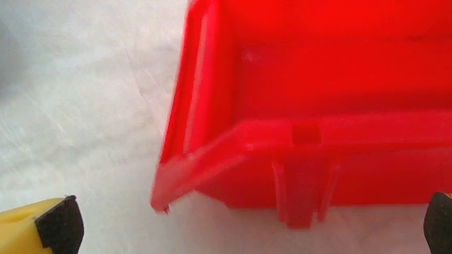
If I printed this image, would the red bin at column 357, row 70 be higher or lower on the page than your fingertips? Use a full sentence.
The red bin at column 357, row 70 is higher in the image.

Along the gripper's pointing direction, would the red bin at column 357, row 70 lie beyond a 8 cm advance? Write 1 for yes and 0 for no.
1

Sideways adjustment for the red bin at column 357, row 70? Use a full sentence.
In the left-right direction, the red bin at column 357, row 70 is displaced from the claw by 2.4 in right.

